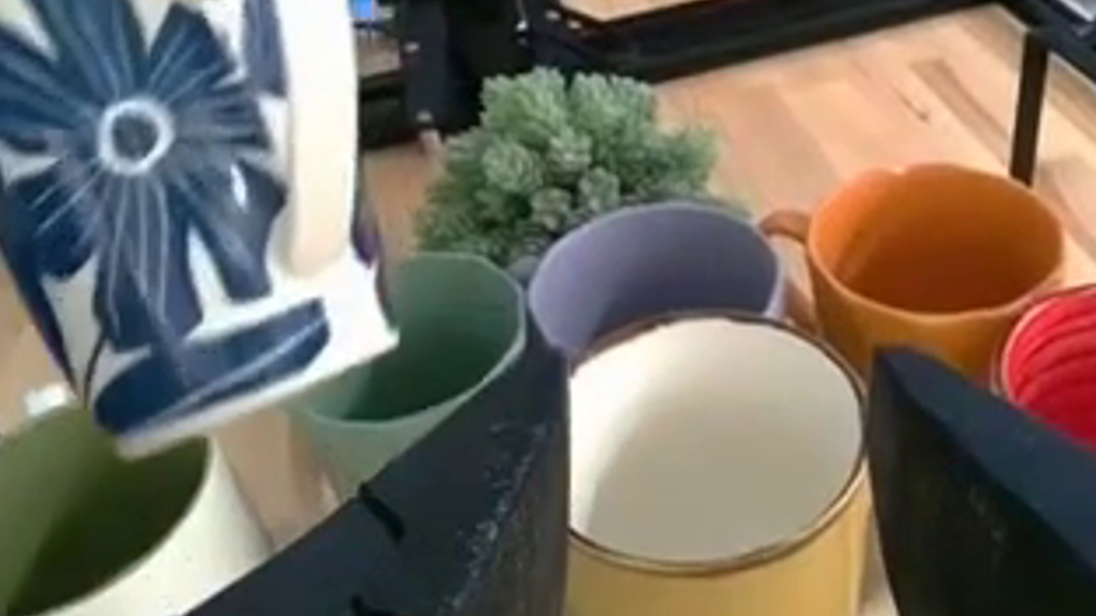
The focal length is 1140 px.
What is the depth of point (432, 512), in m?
0.07
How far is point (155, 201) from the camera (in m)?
0.18
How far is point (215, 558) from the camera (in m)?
0.35
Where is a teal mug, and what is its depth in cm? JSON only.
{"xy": [442, 285], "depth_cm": 41.7}
